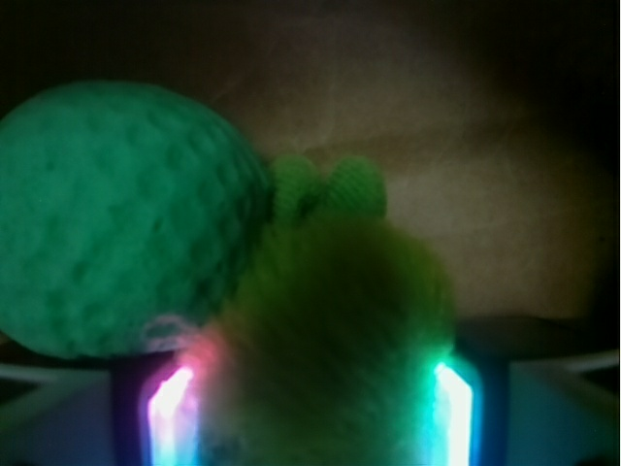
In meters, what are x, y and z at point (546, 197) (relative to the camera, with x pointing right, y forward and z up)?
(0.051, 0.062, 0.008)

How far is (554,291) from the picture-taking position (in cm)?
6.5

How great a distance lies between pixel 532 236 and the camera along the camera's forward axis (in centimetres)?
6.3

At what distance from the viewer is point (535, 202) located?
62 millimetres

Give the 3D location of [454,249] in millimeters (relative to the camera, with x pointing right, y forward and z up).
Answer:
(32, 63, -2)

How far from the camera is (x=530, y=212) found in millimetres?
62

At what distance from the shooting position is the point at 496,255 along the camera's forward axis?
0.063m

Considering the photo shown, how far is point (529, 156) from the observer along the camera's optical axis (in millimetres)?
59

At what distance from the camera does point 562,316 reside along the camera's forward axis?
6.6 cm

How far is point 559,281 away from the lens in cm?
6.5

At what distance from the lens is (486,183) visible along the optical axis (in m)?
0.061
